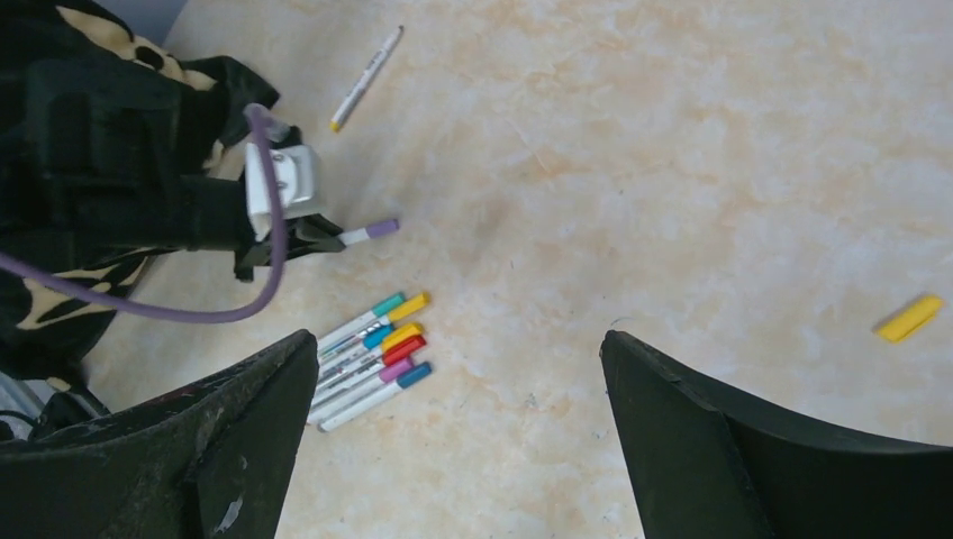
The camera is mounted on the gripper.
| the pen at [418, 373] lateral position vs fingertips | left by 1.8 in |
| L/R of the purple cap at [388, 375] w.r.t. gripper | left |
